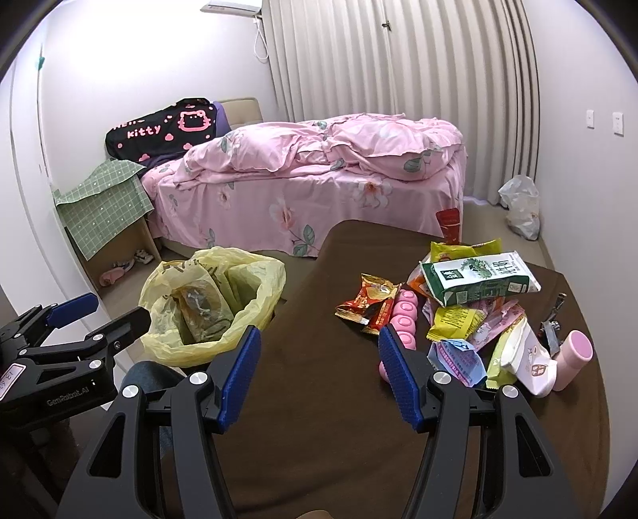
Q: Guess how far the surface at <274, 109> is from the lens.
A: Measured from the camera, the surface at <274, 109> is 246.0 centimeters away.
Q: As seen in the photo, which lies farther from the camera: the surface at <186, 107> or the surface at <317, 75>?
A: Of the surface at <186, 107> and the surface at <317, 75>, the one farther from the camera is the surface at <317, 75>.
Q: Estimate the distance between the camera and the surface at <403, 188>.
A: The range from the camera to the surface at <403, 188> is 52.7 centimeters.
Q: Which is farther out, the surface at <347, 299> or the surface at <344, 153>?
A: Out of the surface at <347, 299> and the surface at <344, 153>, the one further from the camera is the surface at <344, 153>.
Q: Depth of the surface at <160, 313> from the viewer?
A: Relative to the camera, the surface at <160, 313> sits at a depth of 36.4 centimeters.
